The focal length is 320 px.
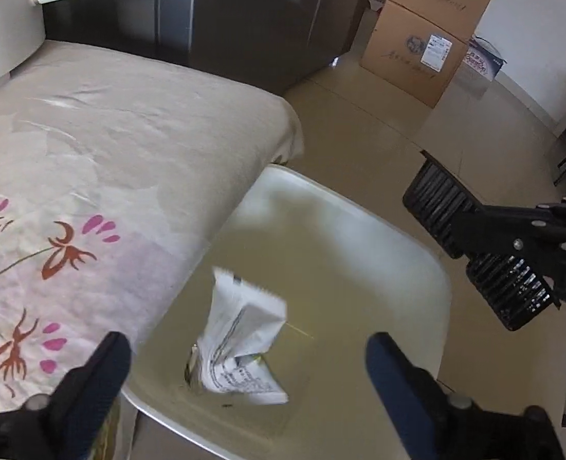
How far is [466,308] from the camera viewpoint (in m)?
0.585

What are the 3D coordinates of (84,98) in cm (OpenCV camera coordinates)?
(-16.6, -11.8, 21.5)

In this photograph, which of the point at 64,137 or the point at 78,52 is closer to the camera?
the point at 64,137

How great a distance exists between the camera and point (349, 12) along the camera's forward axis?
804mm

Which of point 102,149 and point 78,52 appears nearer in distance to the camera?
point 102,149

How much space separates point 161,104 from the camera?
0.225 m

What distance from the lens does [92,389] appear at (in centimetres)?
6.8

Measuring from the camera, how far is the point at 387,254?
28.7cm

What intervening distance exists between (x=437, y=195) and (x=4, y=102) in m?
0.365

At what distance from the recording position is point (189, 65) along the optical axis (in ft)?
1.279

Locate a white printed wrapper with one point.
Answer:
[243,341]

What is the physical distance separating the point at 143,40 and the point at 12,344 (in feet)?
1.506

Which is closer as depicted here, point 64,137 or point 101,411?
point 101,411

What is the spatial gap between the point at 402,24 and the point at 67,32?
0.990m

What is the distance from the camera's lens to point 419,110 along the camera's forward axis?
0.987 meters

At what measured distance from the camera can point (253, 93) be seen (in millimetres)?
256

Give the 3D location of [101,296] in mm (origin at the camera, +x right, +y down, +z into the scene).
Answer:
(-88, 32, 133)

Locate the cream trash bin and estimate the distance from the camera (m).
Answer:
[405, 257], 0.279 m

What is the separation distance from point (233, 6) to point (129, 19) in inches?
6.41
